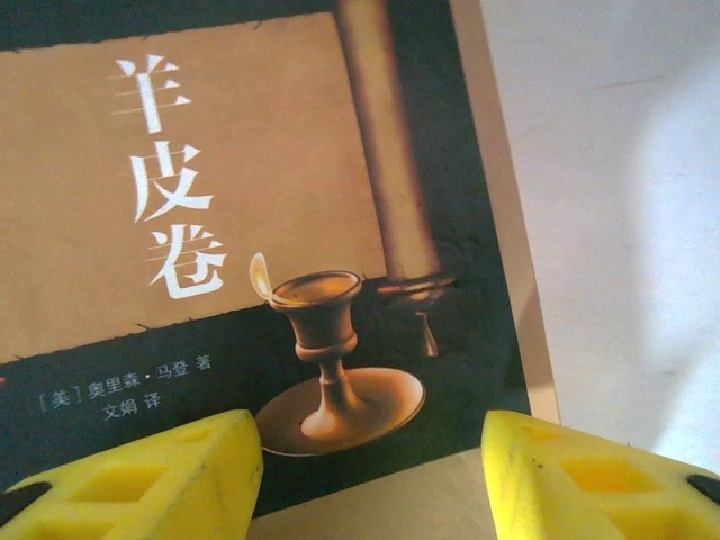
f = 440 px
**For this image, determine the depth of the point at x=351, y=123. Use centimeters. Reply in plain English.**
The distance from the camera to the point at x=351, y=123 comes out to 10.3 centimetres.

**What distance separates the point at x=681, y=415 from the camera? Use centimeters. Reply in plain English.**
Measured from the camera, the point at x=681, y=415 is 13.1 centimetres away.

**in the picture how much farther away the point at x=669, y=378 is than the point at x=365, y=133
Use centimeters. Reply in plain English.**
The point at x=669, y=378 is farther from the camera than the point at x=365, y=133 by 2.7 centimetres.

